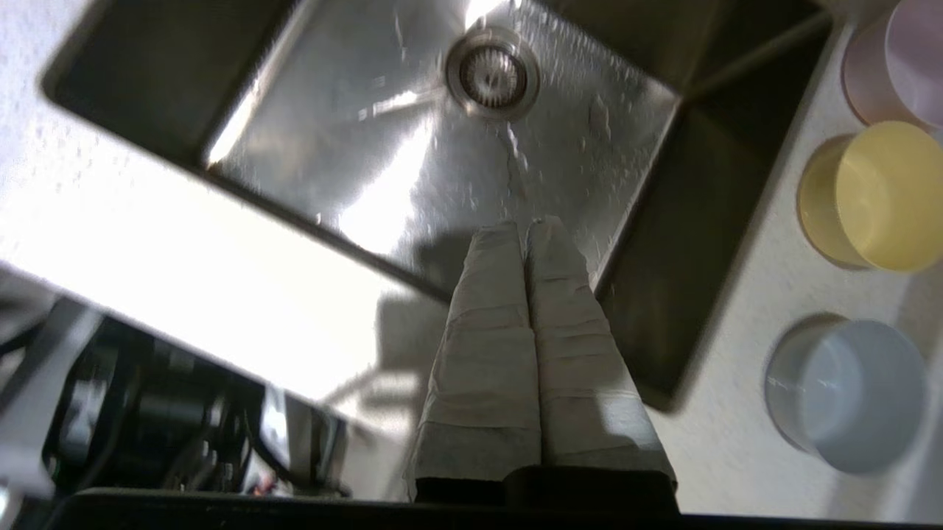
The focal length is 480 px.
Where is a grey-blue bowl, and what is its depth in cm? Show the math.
Pixel: (847, 393)
Edges: (828, 463), (860, 319)
Apparent size = √((860 - 828)² + (463 - 319)²) = 148 px
Actual size ≈ 11.9 cm
Depth = focal length · actual size / apparent size = 480 · 11.9 / 148 = 38.6 cm
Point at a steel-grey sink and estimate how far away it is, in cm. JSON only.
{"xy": [412, 139], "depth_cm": 57.6}
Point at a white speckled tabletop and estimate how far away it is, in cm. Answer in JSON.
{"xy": [744, 354], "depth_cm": 39.6}
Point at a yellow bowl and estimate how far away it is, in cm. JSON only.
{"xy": [877, 194], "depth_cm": 40.8}
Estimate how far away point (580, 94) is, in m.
0.617
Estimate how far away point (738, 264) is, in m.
0.402
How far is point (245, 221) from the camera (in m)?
0.320
